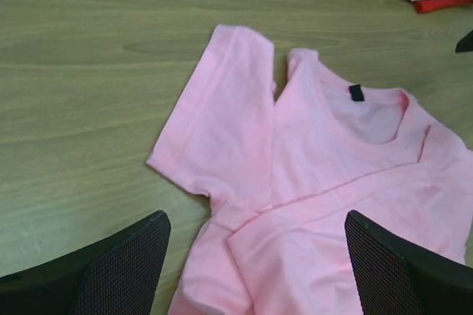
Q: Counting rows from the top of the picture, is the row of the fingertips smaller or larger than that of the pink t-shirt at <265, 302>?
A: smaller
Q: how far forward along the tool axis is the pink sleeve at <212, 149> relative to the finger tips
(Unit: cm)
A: 12.1
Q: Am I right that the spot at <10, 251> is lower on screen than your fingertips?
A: yes
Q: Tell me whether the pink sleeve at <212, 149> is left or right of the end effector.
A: left
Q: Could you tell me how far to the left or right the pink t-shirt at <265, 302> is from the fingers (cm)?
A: right 0.4
